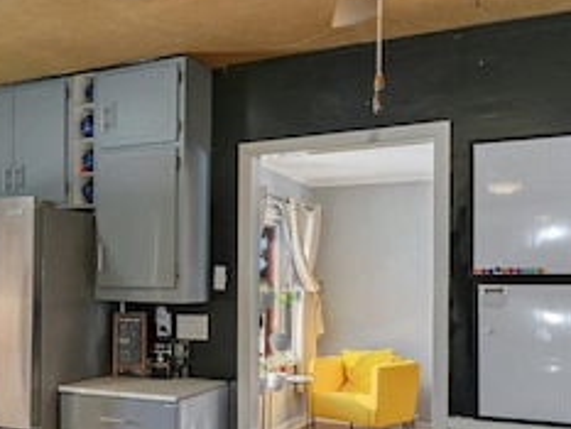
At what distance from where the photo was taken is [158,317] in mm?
3743

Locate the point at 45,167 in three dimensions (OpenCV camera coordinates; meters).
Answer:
(-1.26, -0.25, 3.72)

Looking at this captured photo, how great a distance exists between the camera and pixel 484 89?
3.43m

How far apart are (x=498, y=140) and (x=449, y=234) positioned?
0.42 metres

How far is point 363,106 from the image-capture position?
358 centimetres

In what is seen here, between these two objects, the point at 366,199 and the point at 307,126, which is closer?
the point at 307,126

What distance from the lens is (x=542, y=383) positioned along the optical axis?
3.21 meters

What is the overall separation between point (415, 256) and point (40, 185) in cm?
464

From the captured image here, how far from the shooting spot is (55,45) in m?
3.29

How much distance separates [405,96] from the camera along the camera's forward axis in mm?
3514

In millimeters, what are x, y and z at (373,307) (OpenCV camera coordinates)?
(817, 948, 7694)

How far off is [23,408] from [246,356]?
111 centimetres

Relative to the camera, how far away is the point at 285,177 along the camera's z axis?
23.4ft

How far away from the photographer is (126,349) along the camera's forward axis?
3.67 metres

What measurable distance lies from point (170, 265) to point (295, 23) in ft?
3.94

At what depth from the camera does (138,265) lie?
11.5 ft

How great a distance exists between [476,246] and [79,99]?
6.53 feet

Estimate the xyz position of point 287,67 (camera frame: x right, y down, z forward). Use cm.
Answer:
(-2, -70, 371)

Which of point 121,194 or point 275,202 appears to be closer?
point 121,194

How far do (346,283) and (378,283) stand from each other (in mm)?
310

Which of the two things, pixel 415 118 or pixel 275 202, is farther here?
pixel 275 202
